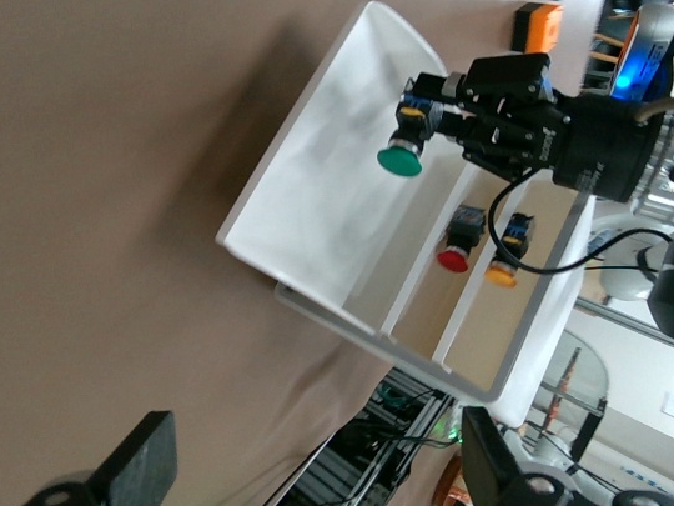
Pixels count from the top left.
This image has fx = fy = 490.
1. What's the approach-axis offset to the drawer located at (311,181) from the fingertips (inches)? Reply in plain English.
Looking down the gripper's axis, the fingertips are behind the drawer located at (311,181) by 12.6in.
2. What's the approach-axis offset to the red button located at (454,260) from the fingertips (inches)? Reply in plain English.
Looking down the gripper's axis, the fingertips are behind the red button located at (454,260) by 15.5in.
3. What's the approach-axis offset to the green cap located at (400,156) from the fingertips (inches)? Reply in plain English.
Looking down the gripper's axis, the fingertips are behind the green cap located at (400,156) by 10.7in.
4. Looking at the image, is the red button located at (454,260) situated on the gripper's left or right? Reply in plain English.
The side of the gripper that the red button located at (454,260) is on is the right.
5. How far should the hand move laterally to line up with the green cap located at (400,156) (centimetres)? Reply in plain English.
Centering the tool tip on the green cap located at (400,156) calls for a sideways translation of 5.2cm right.
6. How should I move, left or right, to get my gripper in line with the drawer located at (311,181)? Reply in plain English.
The drawer located at (311,181) is positioned to the gripper's left.
